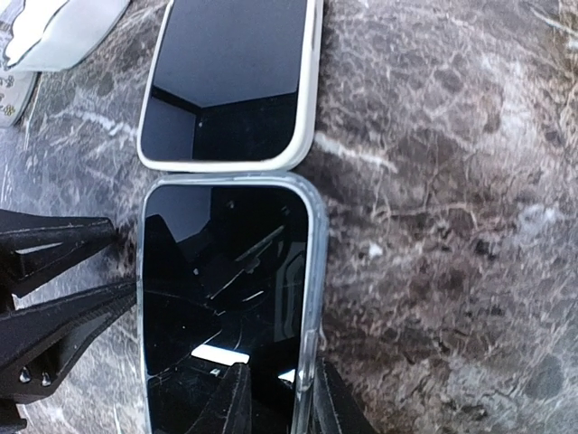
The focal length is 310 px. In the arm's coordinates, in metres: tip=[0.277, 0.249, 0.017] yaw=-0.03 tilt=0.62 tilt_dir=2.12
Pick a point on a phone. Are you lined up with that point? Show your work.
Phone: at (231, 248)
Where the gripper would land if lowered straight down: (281, 375)
Gap right in the picture ≈ -0.016 m
Gap up in the picture ≈ 0.043 m
Picture right, in the arm's axes = (cos(yaw), sin(yaw)) = (cos(-0.03), sin(-0.03)) = (1.000, -0.030)
Picture up, in the arm's axes = (-sin(yaw), cos(yaw)) = (0.030, 1.000)
Move = gap right × picture right + gap up × picture up = -0.016 × (1.000, -0.030) + 0.043 × (0.030, 1.000) = (-0.015, 0.043) m
Goal = tip + move = (0.277, 0.249) + (-0.015, 0.043) = (0.262, 0.292) m
Distance to move = √((-0.015)² + 0.043²) = 0.046 m
Lined up (within 0.02 m)? 0.046 ≥ 0.02, so no
